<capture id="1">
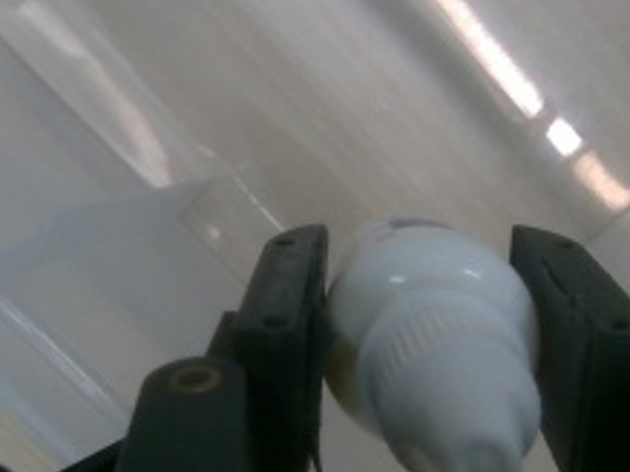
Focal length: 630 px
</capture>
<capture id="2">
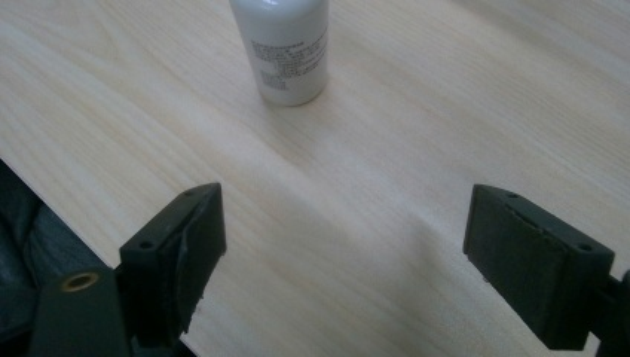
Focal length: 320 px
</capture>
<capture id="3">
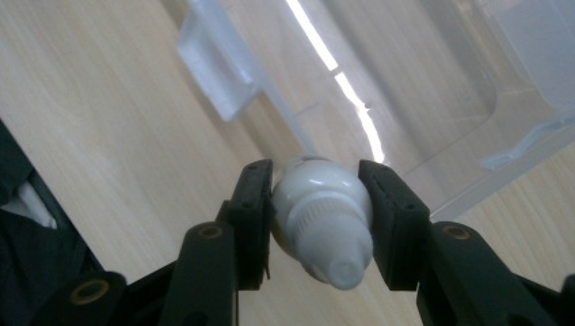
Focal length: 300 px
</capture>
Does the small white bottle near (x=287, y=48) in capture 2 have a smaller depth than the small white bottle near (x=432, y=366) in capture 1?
no

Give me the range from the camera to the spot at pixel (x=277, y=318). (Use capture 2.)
11.0 cm

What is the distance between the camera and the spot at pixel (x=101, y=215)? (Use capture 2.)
12.1 cm

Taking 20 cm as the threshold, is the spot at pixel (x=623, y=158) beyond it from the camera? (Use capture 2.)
no

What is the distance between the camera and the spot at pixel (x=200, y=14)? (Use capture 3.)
17.3 cm

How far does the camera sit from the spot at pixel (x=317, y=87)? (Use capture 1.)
18.5 cm

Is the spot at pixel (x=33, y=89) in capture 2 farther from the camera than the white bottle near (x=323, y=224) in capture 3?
yes

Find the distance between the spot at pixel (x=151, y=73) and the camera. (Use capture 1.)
18.9 cm

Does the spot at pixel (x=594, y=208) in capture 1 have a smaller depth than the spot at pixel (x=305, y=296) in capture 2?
no

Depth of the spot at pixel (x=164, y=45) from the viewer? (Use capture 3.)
26.3 cm

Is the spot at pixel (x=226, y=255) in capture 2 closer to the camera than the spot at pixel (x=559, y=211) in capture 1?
yes

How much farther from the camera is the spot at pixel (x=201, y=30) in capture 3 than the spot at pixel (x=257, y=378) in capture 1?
11.6 cm

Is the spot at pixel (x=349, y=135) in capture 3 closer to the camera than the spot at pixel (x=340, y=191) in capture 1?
no

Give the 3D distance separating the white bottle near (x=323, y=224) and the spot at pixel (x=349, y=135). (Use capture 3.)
20.7 cm

